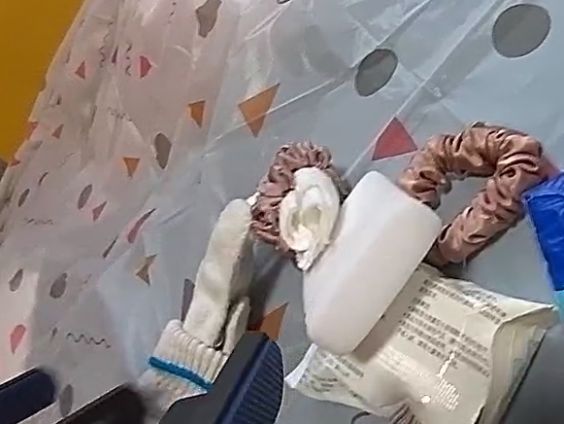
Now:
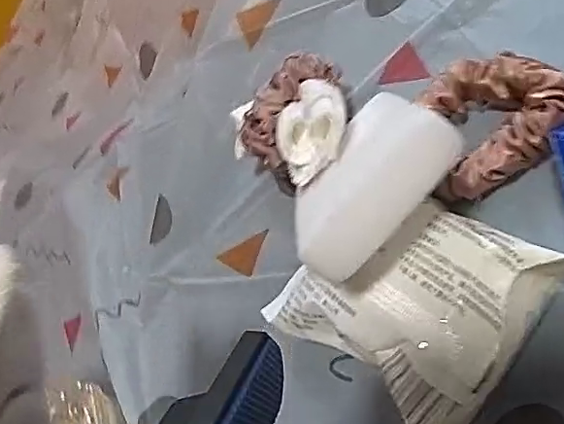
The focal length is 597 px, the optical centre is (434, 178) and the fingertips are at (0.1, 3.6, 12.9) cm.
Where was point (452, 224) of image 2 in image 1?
[441, 287]
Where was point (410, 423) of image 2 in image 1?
out of view
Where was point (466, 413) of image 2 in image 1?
out of view
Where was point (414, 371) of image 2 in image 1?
[417, 421]
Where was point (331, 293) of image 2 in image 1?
[342, 359]
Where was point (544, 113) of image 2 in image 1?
[512, 177]
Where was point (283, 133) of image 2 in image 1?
[285, 222]
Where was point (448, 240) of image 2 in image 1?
[438, 303]
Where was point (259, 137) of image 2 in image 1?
[265, 228]
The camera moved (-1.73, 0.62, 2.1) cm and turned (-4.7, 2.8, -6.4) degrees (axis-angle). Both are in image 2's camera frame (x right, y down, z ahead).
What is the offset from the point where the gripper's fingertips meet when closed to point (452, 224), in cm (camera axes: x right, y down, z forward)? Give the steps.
In image 1: (441, 287)
Lens distortion: small
Corrected for the turn = (441, 287) rotated by (4.7, -2.8, 6.4) degrees = (403, 236)
Disparity in x = 403 − 452 = -49 px
Pixels from centre = 403 − 434 = -31 px
Depth = (focal length × move right − pixels from centre × move ahead) / disparity = (597 × (-1.73) − (-31) × 2.1) / (-49) = (-1032.81 − (-65.1)) / (-49) = -967.71 / (-49) = 19.7 cm
Right of the camera = (x − centre x) × depth / focal length = (452 − 434) × 19.7 / 597 = 0.6 cm
Down from the camera = (y − centre y) × depth / focal length = (224 − 178) × 19.7 / 597 = 1.5 cm
Offset = (right, down, depth) − fingertips = (0.6, 1.5, 19.7) − (0.1, 3.6, 12.9) = (0.5, -2.1, 6.8) cm
Between the fingers? no
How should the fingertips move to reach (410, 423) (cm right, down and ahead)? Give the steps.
In image 1: out of view, so can't triangulate
Depth ≈ 17.6 cm
Right of the camera ≈ -0.8 cm
Down from the camera ≈ 7.6 cm
Offset = (right, down, depth) − fingertips = (-0.8, 7.6, 17.6) − (0.1, 3.6, 12.9) = (-0.9, 4.0, 4.7) cm
Between the fingers? no
